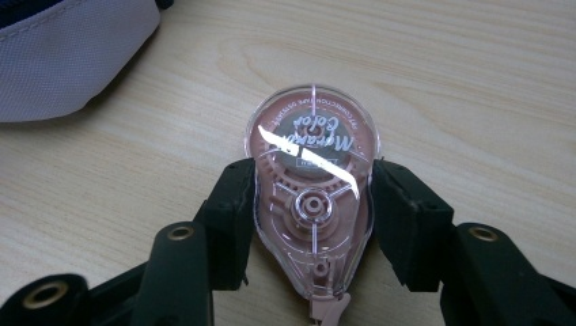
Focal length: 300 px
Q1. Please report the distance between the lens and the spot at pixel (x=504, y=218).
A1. 112mm.

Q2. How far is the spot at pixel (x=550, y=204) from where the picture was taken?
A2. 115mm.

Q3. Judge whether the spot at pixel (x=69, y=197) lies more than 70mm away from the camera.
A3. yes

